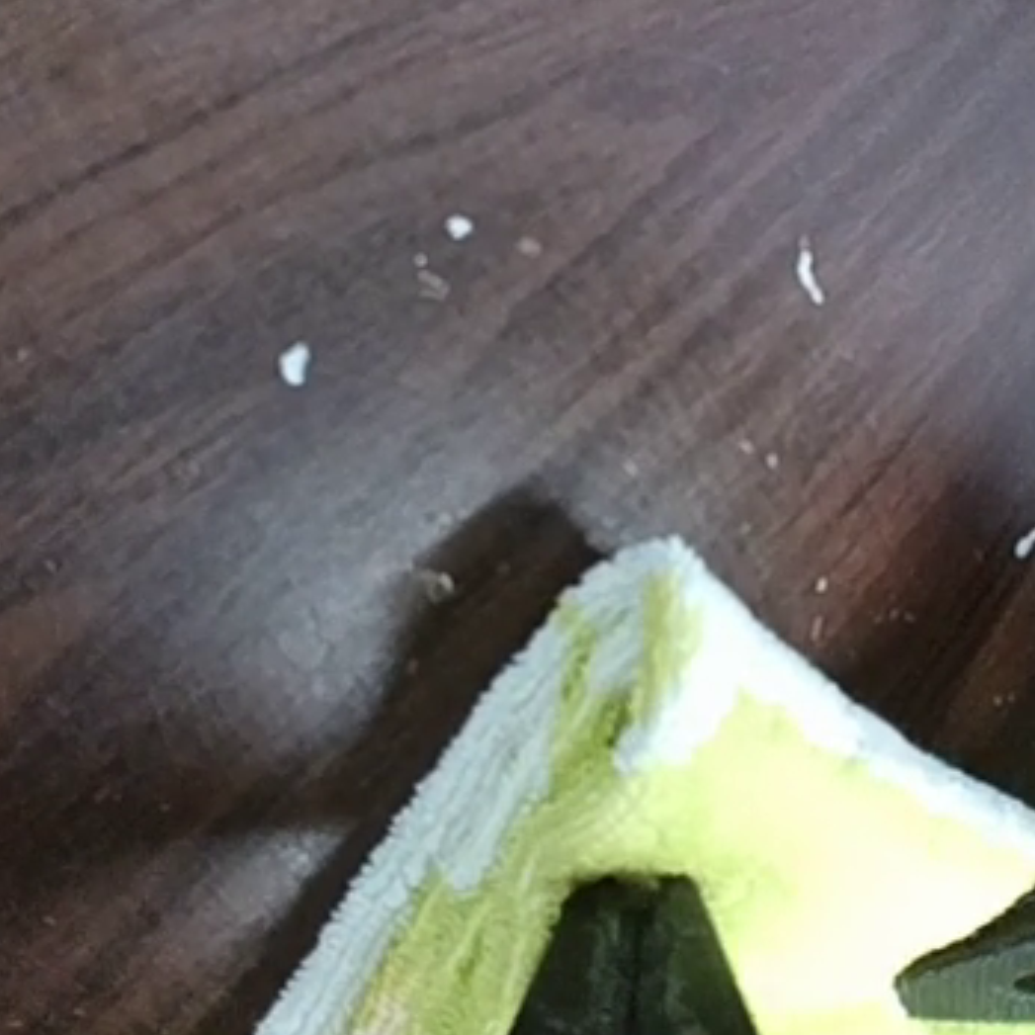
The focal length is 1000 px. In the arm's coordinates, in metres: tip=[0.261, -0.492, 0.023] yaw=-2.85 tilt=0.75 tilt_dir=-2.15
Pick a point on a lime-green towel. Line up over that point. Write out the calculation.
Lime-green towel: at (650, 742)
Spot straight below the gripper: (555, 870)
Gap right in the image ≈ -0.006 m (as if seen from straight overhead; perspective puts the point's pixel right of the landing spot)
Gap up in the image ≈ 0.024 m
Image right, in the arm's axes = (cos(yaw), sin(yaw)) = (cos(-2.85), sin(-2.85)) = (-0.958, -0.287)
Image up, in the arm's axes = (-sin(yaw), cos(yaw)) = (0.287, -0.958)
Move = gap right × image right + gap up × image up = -0.006 × (-0.958, -0.287) + 0.024 × (0.287, -0.958) = (0.013, -0.021) m
New position = tip + move = (0.261, -0.492) + (0.013, -0.021) = (0.274, -0.513) m
Length of the move = √(0.013² + (-0.021)²) = 0.025 m
Lined up to begin with (within 0.02 m)? 0.025 ≥ 0.02, so no
